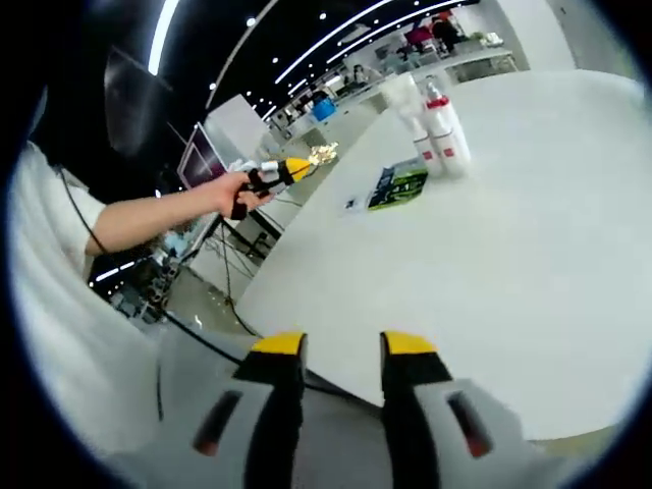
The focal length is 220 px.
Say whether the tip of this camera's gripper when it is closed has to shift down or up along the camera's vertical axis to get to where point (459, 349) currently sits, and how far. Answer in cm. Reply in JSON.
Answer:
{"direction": "down", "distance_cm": 4.4}

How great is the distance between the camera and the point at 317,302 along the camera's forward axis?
0.31m

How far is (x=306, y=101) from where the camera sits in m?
4.84

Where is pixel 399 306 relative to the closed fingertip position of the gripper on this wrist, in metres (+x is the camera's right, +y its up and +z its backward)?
(0.054, -0.020, -0.096)

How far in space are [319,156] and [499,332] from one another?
40.2 centimetres

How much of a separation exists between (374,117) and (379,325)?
3008mm

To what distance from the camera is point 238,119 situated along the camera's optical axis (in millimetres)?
3937

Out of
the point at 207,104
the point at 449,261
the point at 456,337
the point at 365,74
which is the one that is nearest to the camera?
the point at 456,337

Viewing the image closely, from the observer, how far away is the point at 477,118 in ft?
1.30

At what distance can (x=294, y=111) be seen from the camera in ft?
15.77

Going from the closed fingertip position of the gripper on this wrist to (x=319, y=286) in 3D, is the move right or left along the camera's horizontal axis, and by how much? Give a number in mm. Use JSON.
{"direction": "left", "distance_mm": 45}

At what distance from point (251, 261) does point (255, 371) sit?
201.1cm

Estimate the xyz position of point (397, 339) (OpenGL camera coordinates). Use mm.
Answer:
(29, -51, -96)

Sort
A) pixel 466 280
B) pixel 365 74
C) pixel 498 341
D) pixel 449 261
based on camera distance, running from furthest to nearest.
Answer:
1. pixel 365 74
2. pixel 449 261
3. pixel 466 280
4. pixel 498 341

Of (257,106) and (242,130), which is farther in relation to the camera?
(257,106)

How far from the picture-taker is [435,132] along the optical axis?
267mm

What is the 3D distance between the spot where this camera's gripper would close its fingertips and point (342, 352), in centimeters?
12.3

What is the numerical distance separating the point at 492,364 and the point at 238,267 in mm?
2002

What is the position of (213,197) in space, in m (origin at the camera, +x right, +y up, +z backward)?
(-0.231, 0.075, -0.334)

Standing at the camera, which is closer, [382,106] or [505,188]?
[505,188]

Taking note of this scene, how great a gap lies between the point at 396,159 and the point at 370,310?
1.233 feet

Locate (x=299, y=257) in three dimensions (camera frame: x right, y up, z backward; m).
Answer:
(-0.086, -0.039, -0.437)

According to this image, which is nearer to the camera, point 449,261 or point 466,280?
point 466,280

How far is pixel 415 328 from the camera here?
7.65 inches

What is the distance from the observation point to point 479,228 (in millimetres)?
221

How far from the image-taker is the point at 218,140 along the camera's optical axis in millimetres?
3980

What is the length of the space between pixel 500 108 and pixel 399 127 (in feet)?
1.18
